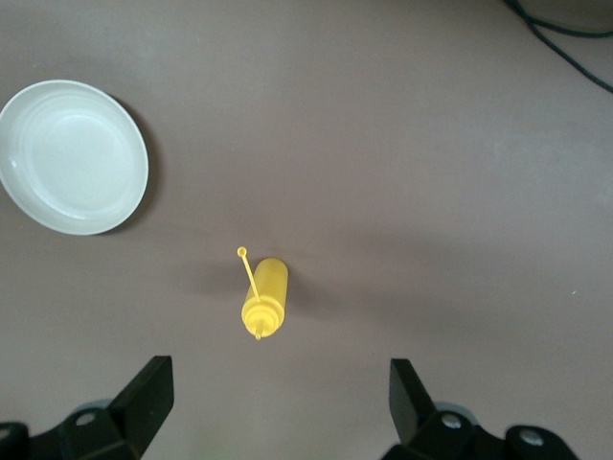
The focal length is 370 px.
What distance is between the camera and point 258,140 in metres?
0.500

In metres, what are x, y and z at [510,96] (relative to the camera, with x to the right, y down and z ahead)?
(0.266, -0.180, 0.487)

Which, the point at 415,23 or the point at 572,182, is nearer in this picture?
the point at 415,23

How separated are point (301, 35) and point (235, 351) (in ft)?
1.517

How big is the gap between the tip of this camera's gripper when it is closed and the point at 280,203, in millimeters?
372

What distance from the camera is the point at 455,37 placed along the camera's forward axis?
46.9 centimetres

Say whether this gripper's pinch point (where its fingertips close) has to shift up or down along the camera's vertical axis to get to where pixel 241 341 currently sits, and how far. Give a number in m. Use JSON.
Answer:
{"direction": "down", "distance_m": 0.111}

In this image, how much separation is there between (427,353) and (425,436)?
526mm

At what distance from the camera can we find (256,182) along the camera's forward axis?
514mm

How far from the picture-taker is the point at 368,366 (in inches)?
23.14

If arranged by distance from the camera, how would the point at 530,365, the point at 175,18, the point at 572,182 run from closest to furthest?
the point at 175,18, the point at 572,182, the point at 530,365

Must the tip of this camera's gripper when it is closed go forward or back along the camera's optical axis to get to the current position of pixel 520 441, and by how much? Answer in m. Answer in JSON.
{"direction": "back", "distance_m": 0.069}

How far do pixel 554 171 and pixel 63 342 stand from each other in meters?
0.772

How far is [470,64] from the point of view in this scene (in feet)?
1.566

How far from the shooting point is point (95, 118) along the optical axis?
0.483 metres

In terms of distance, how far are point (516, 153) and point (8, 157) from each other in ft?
2.239

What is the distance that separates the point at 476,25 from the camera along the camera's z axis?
0.466 m

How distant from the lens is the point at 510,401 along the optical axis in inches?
23.87

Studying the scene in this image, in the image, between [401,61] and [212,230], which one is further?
[212,230]

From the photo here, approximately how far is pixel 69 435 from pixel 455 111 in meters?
0.518

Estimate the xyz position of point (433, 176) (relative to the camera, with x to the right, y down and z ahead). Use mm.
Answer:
(172, -76, 513)

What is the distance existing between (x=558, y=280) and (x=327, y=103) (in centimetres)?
43.2

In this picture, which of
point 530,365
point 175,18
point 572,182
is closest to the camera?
point 175,18

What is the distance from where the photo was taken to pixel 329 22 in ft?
1.523

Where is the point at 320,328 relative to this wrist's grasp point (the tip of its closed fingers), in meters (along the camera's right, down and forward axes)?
(0.028, 0.088, 0.406)

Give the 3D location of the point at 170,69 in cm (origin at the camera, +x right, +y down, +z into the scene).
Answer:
(-17.9, -21.0, 47.6)

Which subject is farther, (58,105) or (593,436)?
(593,436)
